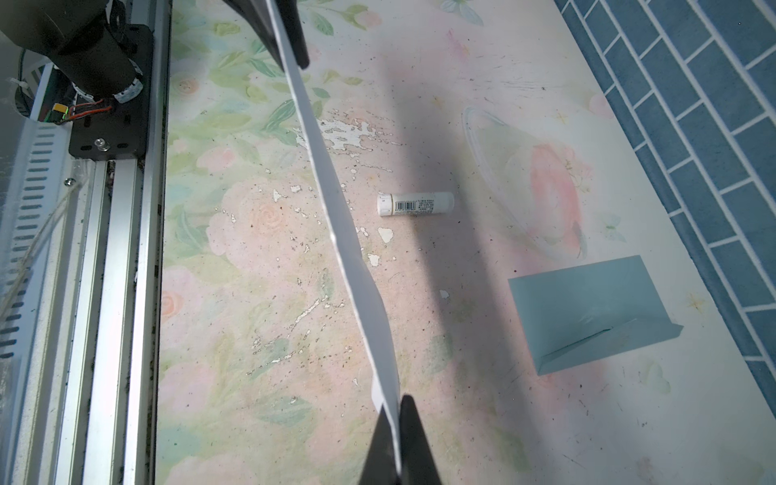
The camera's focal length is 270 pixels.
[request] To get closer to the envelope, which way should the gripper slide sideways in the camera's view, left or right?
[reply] right
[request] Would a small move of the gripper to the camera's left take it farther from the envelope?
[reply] yes
